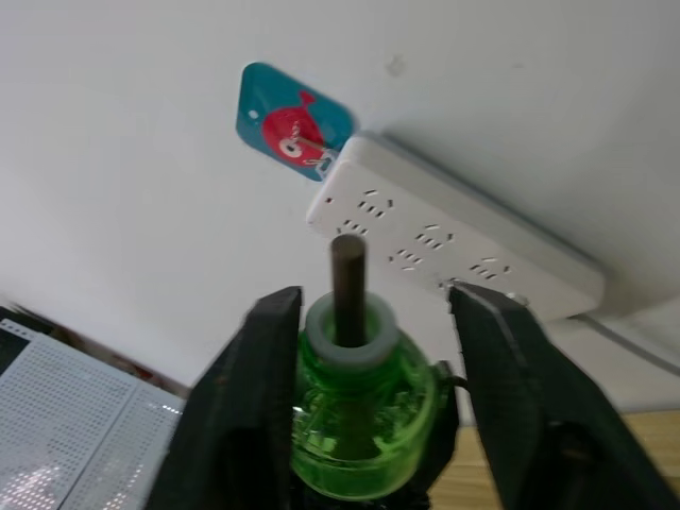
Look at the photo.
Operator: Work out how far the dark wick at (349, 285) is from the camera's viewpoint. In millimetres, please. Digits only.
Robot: 82
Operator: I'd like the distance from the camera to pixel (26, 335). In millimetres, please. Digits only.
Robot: 1132
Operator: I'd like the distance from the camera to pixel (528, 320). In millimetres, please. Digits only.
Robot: 77
